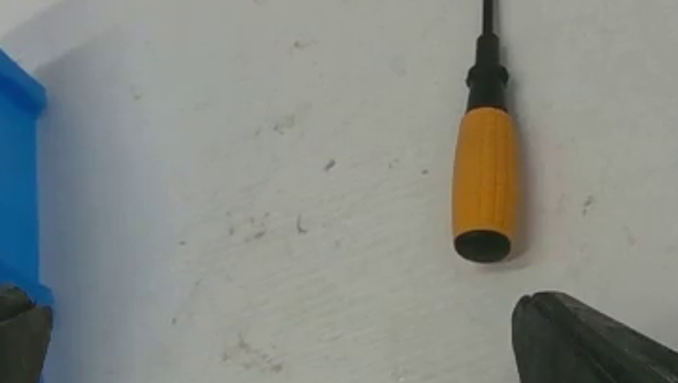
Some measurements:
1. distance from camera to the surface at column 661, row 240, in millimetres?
261 millimetres
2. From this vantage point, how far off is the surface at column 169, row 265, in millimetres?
348 millimetres
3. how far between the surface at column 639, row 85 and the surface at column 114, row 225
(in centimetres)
23.0 centimetres
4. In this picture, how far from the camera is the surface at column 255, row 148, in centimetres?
35.9 centimetres
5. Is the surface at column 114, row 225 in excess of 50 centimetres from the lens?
no
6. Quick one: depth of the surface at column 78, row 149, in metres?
0.414 metres
